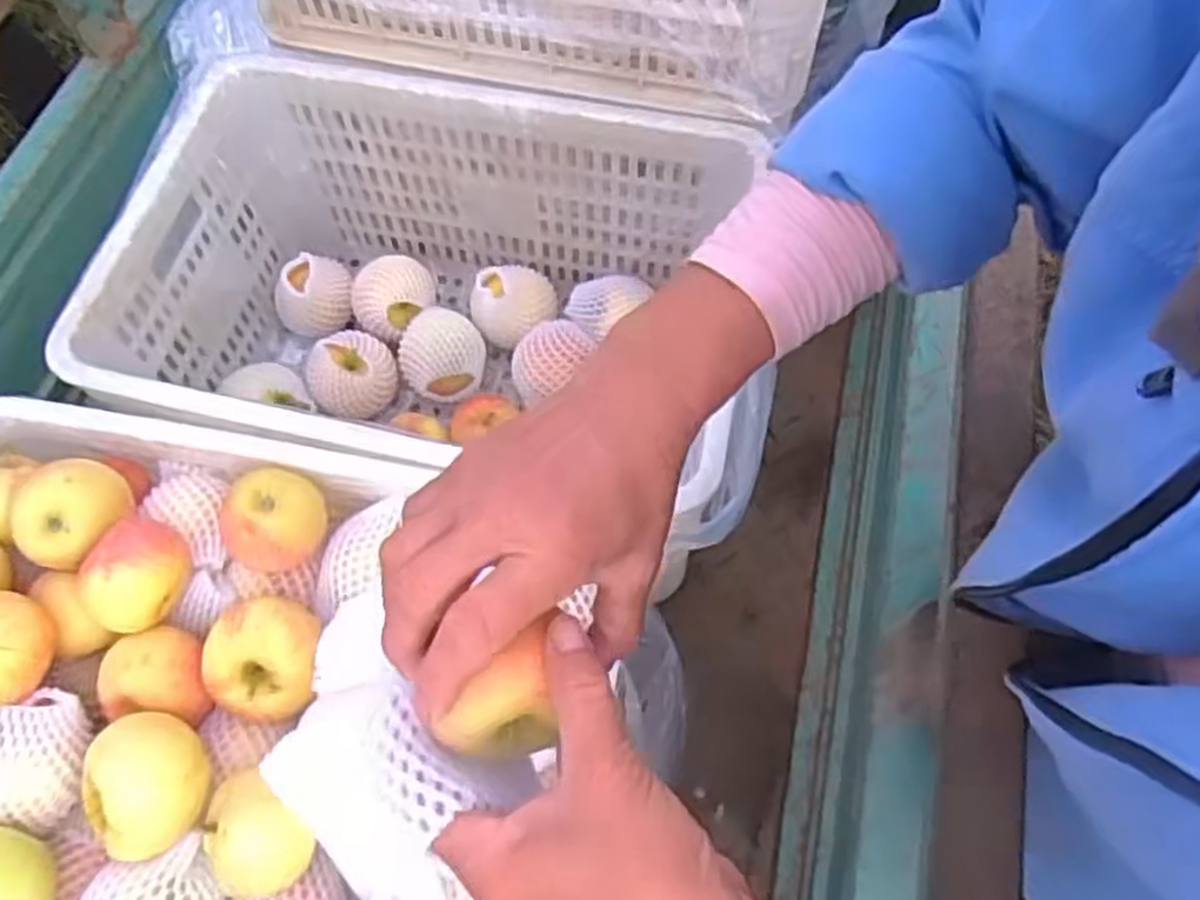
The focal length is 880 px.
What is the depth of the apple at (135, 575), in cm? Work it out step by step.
Edge pixels: (172, 527), (97, 625)
True size ≈ 8.5 cm
Apparent size = √((172 - 97)² + (625 - 527)²) = 123 px
Depth = focal length × true size / apparent size = 880 × 8.5 / 123 = 60.8 cm
